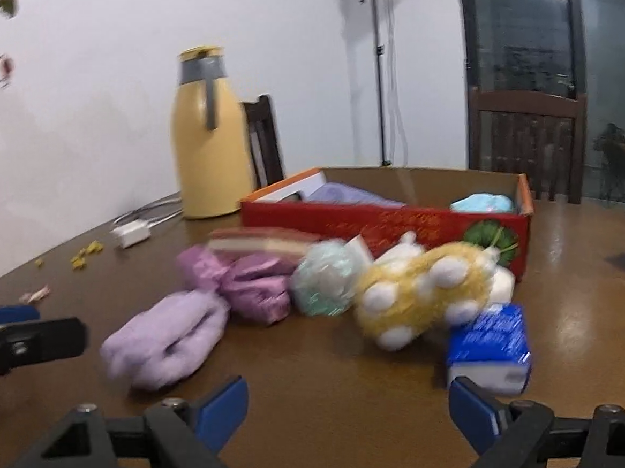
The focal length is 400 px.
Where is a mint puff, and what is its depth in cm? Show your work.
Pixel: (325, 277)
Opposite edges: (308, 315), (346, 241)
Apparent size = sqrt((346 - 308)**2 + (315 - 241)**2) = 83 px
Physical size ~ 7.2 cm
Depth = focal length * physical size / apparent size = 400 * 7.2 / 83 = 34.7 cm
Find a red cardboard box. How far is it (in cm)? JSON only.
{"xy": [392, 223], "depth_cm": 38.7}
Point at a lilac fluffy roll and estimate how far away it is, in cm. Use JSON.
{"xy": [165, 339], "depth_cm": 25.2}
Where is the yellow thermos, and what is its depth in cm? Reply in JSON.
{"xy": [210, 132], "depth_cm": 60.7}
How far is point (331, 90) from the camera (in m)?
1.75
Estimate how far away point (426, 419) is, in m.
0.23
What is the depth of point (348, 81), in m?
1.89
